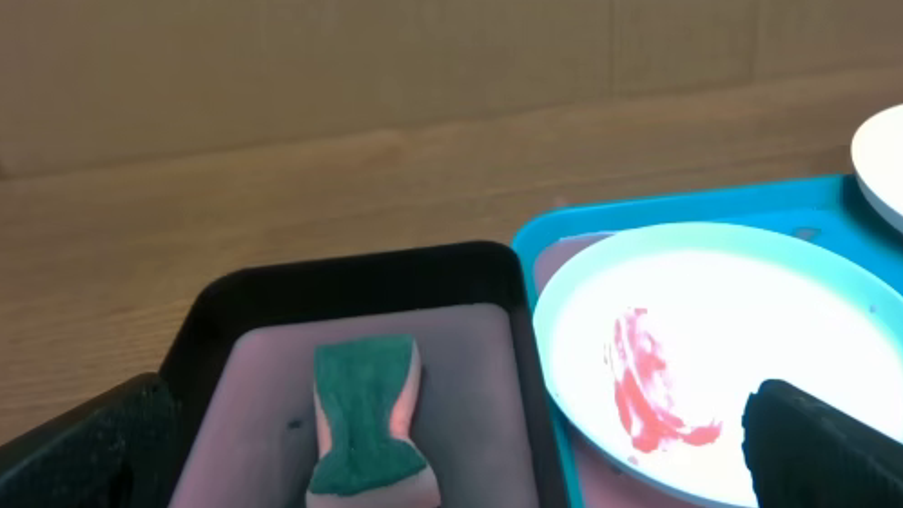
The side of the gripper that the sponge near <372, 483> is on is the left.
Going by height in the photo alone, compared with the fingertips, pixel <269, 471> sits lower.
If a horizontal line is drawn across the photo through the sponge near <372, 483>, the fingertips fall above it.
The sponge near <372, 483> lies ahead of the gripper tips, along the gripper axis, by 9.1 centimetres.
